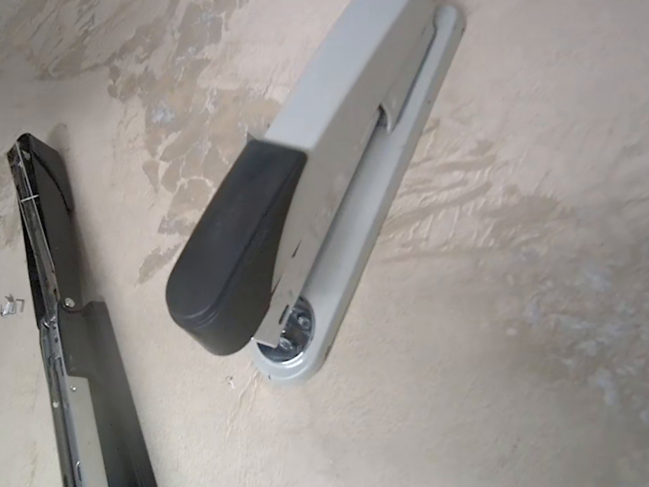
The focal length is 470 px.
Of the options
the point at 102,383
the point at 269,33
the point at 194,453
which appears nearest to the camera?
the point at 194,453

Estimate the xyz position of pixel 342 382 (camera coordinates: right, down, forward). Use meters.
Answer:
(0.006, 0.052, 0.184)

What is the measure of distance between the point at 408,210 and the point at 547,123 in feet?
0.170

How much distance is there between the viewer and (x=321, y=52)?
17.6 centimetres

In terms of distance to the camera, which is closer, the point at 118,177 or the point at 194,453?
the point at 194,453

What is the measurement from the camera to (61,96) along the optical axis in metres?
0.351

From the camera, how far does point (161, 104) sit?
28.7cm

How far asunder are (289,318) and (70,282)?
0.150 m

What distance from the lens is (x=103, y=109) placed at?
12.50 inches

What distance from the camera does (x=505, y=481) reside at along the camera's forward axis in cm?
15.1

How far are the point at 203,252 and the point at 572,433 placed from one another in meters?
0.123

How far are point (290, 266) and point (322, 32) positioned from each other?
127 millimetres

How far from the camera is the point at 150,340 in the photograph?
0.238 meters

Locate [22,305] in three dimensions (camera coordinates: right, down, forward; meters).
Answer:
(-0.215, 0.041, 0.304)

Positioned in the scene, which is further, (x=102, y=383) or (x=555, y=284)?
(x=102, y=383)

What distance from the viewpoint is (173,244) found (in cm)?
25.0

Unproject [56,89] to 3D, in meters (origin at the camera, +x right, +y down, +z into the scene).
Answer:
(-0.211, -0.112, 0.358)

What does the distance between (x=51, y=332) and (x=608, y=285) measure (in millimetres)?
252

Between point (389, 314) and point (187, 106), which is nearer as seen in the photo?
point (389, 314)

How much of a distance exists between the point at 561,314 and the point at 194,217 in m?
0.172

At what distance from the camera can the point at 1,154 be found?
0.379m

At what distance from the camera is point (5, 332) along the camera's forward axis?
12.06 inches

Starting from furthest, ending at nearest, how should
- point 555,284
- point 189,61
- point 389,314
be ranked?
1. point 189,61
2. point 389,314
3. point 555,284
